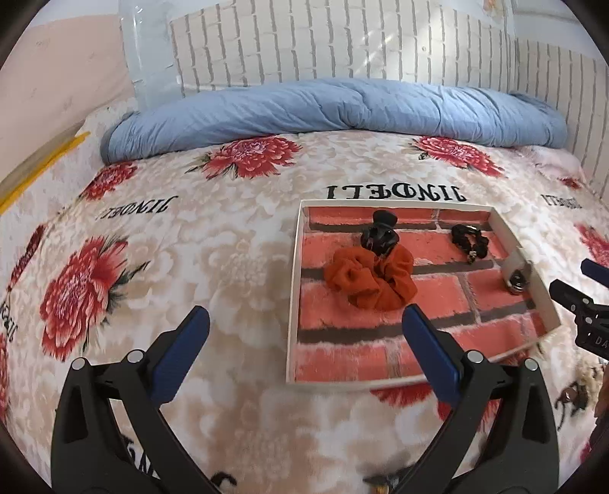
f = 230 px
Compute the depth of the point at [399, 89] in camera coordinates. 64.2 cm.
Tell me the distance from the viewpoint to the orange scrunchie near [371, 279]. 20.3 cm.
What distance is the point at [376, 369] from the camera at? 18.5 cm.
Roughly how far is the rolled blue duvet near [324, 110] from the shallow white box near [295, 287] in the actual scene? 58.0 cm.
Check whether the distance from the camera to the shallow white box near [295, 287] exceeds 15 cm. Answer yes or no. Yes.
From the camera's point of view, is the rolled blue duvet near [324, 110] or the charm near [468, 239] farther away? The rolled blue duvet.
